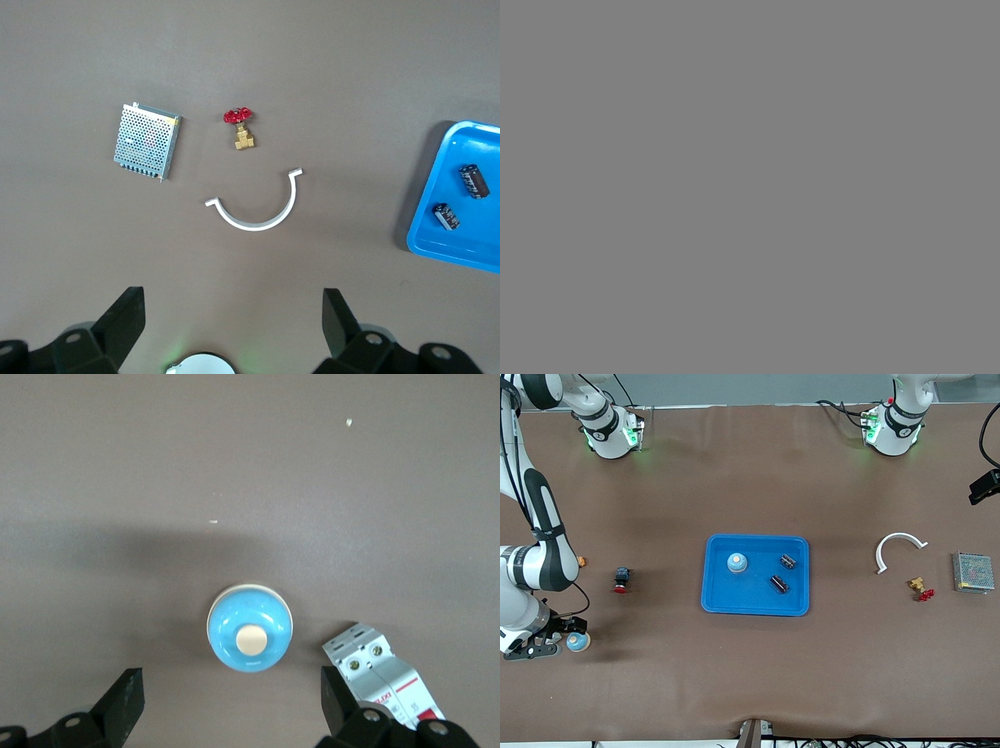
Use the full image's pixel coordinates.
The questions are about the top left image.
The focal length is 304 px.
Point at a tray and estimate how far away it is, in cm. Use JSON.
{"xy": [438, 234], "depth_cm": 60.3}
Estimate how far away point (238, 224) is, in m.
0.61
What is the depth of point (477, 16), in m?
0.52
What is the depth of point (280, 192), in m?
0.61
